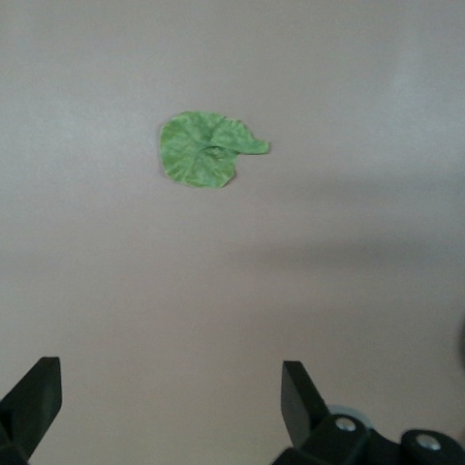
On the wrist cam picture, the crinkled green lettuce leaf located at (202,142) is away from where the fingers aim, vertically, by 0.16 m up.
In the pointing direction, the distance still to close between the jaws and the crinkled green lettuce leaf located at (202,142) is 0.37 m.
The crinkled green lettuce leaf located at (202,142) lies to the gripper's right.
